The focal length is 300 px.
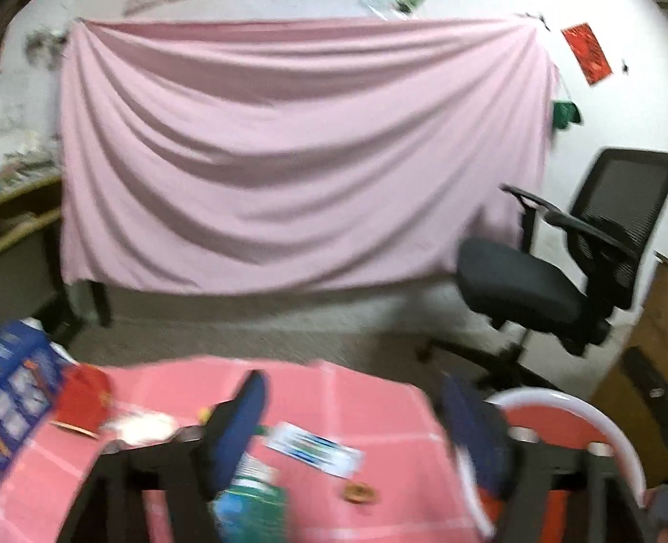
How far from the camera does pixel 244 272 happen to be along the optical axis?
978mm

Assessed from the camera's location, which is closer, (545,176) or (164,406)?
(164,406)

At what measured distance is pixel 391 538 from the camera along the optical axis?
149mm

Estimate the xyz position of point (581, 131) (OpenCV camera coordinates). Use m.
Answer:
(1.098, -0.684, 0.873)

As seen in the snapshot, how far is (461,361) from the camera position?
1.081m

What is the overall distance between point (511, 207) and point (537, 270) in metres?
0.344

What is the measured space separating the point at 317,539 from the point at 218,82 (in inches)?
41.15

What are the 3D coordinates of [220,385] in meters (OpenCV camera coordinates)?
(-0.127, 0.122, 0.293)

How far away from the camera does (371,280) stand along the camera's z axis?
1048 millimetres

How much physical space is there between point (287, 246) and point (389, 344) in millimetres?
582

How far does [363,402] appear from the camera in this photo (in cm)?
29.3

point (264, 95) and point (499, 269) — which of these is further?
point (264, 95)

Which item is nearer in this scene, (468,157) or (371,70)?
(371,70)

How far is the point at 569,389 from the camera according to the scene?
91.5 centimetres

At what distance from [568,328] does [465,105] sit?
78.9 centimetres

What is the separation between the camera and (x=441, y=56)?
2.492ft

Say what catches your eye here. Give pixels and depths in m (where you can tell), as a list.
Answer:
- pink draped sheet (280, 166): 0.858 m
- pink checked table (391, 397): 0.305 m
- white-and-blue wrapper (316, 448): 0.234 m
- blue box (1, 407)
- green packet (254, 520): 0.143 m
- black office chair (559, 282): 0.655 m

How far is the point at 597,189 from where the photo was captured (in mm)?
636
